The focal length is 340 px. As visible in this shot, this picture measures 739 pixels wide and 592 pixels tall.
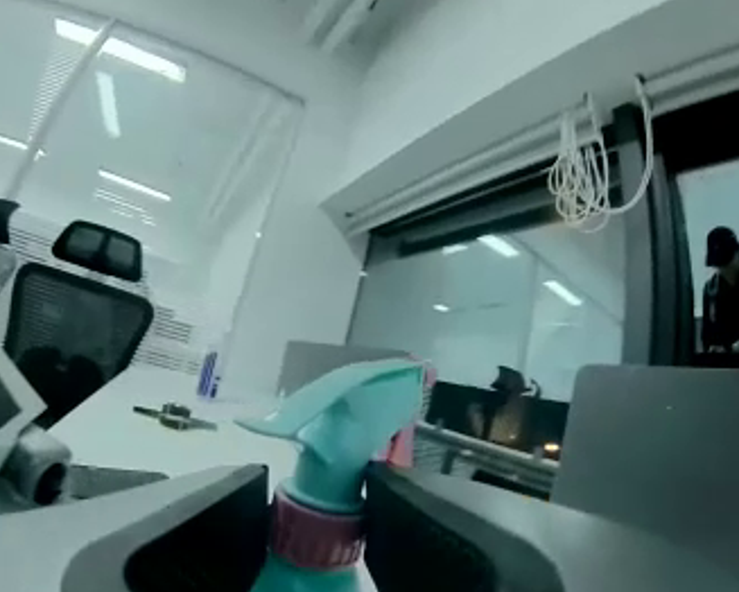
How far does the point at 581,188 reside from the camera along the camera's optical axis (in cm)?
75.6

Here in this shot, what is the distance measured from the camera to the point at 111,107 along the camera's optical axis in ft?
4.120

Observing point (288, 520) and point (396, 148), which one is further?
point (396, 148)

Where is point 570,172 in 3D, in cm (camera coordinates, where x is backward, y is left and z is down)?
(-78.1, -50.2, -30.1)

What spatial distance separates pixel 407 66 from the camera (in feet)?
4.731

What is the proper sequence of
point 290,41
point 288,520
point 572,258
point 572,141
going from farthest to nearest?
point 290,41 > point 572,258 > point 572,141 > point 288,520

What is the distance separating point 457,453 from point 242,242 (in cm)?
142.3

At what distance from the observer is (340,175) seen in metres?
1.698

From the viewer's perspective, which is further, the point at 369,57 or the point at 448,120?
the point at 369,57

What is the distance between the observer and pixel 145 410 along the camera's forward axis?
0.570 meters

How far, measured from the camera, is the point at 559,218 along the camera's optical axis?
126.1 cm

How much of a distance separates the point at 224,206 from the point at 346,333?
914 millimetres

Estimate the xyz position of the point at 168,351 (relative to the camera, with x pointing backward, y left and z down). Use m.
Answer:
(-1.384, 0.911, 0.256)

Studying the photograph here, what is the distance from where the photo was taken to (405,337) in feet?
5.858

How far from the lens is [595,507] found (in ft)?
1.027

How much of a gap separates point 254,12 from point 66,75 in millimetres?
1126

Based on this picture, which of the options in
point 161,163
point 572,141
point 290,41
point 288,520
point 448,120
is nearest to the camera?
point 288,520

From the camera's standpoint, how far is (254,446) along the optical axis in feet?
1.964

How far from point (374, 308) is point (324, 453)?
5.714 feet

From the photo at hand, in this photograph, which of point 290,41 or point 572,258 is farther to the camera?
point 290,41

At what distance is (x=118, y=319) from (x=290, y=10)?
6.800 ft

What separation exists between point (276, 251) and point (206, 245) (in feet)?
1.130

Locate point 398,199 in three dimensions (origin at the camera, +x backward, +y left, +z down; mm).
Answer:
(-1462, -132, -414)
